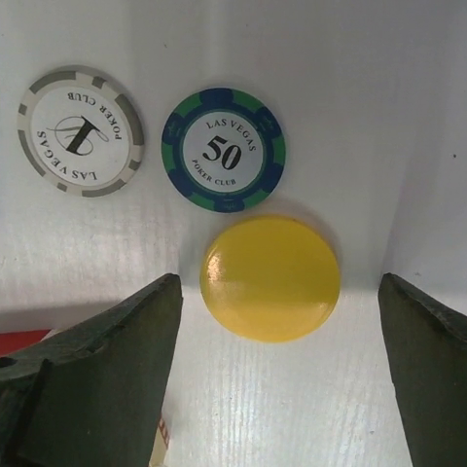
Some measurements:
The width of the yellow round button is 0.05 m.
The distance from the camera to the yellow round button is 0.15 m.
